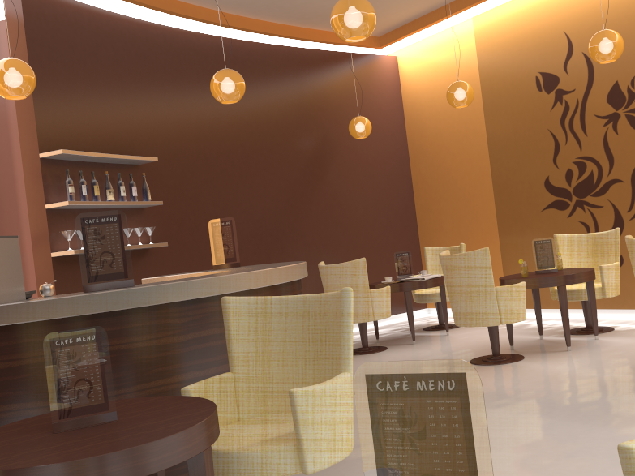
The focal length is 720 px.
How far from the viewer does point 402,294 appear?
33.3 feet

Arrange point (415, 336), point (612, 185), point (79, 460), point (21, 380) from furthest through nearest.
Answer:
point (415, 336), point (612, 185), point (21, 380), point (79, 460)

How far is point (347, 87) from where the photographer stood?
9.87 meters

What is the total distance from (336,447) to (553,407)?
2.25 m

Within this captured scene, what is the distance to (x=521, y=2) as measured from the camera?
8525mm

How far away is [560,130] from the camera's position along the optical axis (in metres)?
8.23

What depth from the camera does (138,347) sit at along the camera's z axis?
3670 millimetres

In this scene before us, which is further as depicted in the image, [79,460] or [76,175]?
[76,175]

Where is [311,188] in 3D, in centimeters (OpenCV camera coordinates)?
(-8, -64, 935)

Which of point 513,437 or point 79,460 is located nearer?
point 79,460

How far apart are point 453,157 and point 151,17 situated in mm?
4272

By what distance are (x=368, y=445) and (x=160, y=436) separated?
1.27 meters

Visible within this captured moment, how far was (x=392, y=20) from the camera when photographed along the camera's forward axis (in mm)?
9366

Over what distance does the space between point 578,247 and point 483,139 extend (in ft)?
7.36

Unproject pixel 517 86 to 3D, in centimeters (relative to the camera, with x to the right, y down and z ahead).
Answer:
(244, -185, 870)

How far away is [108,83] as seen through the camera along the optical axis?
7227 millimetres

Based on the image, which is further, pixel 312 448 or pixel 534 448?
pixel 534 448

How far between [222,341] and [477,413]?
9.92ft

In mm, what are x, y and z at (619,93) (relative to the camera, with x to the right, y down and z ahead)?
(3229, -1545, 7571)

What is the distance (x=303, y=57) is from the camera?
9457 millimetres

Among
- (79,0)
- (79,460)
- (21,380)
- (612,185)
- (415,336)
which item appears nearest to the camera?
(79,460)

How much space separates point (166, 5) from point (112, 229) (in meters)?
4.55

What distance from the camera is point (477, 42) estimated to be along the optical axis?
915 centimetres
